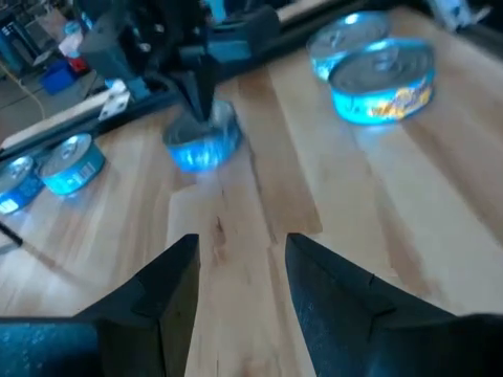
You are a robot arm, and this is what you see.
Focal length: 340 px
pre-approach TCP alignment for the lid @ [394, 62] (centimeters; positive means left and up) = -14.3, 6.1
the lid @ [394, 62] depth estimate (centimeters) = 29.1
